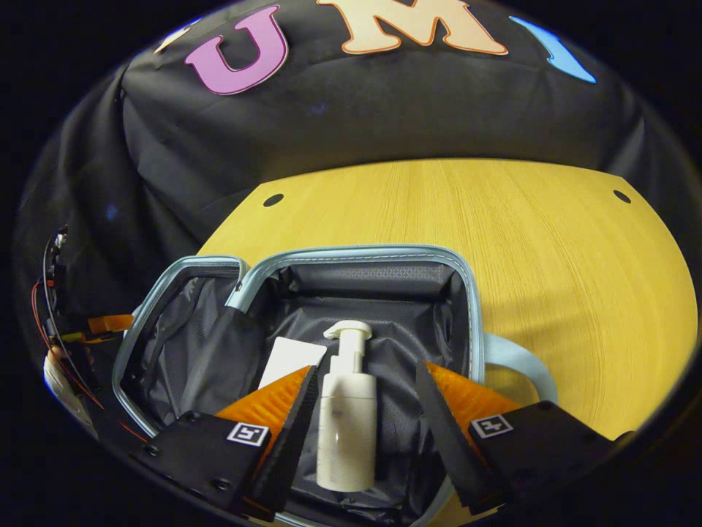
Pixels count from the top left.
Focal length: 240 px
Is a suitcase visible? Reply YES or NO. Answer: YES
